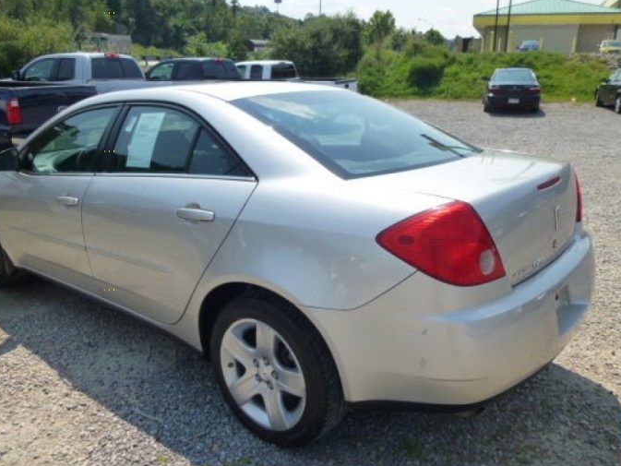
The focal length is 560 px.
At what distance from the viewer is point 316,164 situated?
251cm

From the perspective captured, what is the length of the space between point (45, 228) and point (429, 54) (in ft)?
99.1

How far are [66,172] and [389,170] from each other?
214 cm

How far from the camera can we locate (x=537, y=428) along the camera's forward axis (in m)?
2.75

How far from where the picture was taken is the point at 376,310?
2155mm

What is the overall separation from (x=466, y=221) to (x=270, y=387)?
1.16 metres

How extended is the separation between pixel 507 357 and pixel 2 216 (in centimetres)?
359

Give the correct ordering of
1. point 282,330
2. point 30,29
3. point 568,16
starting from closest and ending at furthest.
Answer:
point 282,330
point 30,29
point 568,16

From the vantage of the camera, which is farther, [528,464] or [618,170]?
[618,170]

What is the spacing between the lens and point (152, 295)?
3.03m

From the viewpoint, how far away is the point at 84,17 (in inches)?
2310

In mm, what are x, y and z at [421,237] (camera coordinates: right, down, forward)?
(408, 17, 2098)

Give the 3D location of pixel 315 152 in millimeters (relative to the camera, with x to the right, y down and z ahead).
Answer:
(20, -368, 2592)

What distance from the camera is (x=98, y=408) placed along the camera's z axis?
9.64 ft

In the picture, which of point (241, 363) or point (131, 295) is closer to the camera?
point (241, 363)

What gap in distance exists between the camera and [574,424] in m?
2.77

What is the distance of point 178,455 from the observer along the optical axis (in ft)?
8.48

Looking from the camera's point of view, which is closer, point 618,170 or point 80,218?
point 80,218

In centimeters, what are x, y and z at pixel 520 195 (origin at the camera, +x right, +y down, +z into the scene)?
(88, -16, 239)

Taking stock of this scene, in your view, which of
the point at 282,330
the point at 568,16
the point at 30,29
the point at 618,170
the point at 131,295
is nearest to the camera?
the point at 282,330

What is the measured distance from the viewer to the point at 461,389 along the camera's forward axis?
2.16 meters

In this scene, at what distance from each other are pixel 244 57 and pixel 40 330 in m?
41.8

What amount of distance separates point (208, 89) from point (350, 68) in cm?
3380
